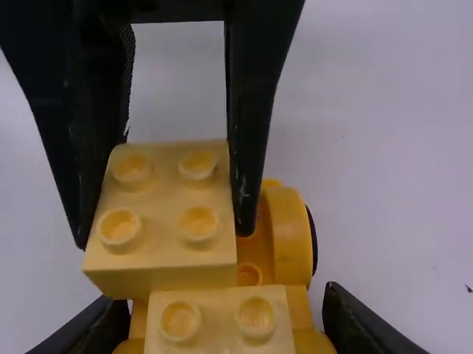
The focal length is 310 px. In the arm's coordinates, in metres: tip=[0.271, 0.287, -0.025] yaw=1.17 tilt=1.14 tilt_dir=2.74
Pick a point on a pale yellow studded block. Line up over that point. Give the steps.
Pale yellow studded block: pixel (220, 334)
Spot straight below the gripper: (227, 301)
Offset right in the picture ≈ -0.002 m
Offset up in the picture ≈ -0.016 m
Picture right, in the arm's axes = (cos(yaw), sin(yaw)) = (cos(1.17), sin(1.17)) = (0.390, 0.921)
Picture up, in the arm's axes = (-sin(yaw), cos(yaw)) = (-0.921, 0.390)
Move = offset right × picture right + offset up × picture up = -0.002 × (0.390, 0.921) + (-0.016) × (-0.921, 0.390) = (0.014, -0.008) m
Goal = tip + move = (0.271, 0.287) + (0.014, -0.008) = (0.285, 0.279) m
Length of the move = √(0.014² + (-0.008)²) = 0.016 m
Already lined up (within 0.02 m)? 0.016 < 0.02, so yes
